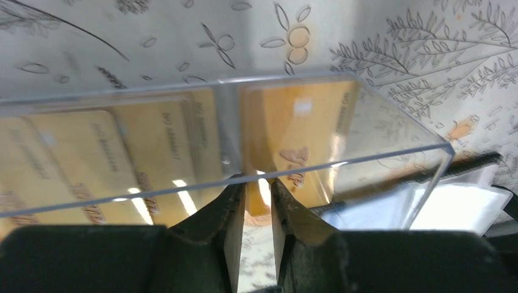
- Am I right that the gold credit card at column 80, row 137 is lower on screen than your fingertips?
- No.
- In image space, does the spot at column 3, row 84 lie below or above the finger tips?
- Above.
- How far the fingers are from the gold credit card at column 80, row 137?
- 3.4in.
